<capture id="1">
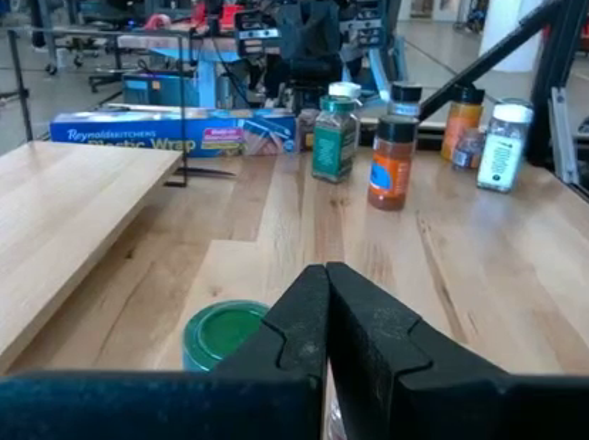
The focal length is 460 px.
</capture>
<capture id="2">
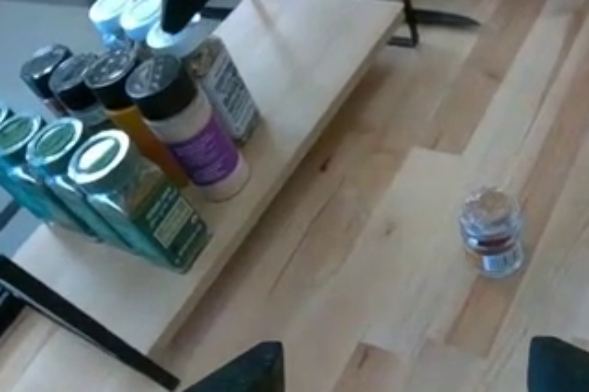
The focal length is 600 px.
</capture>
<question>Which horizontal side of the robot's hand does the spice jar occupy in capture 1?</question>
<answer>right</answer>
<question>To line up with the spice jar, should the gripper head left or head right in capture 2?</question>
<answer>left</answer>
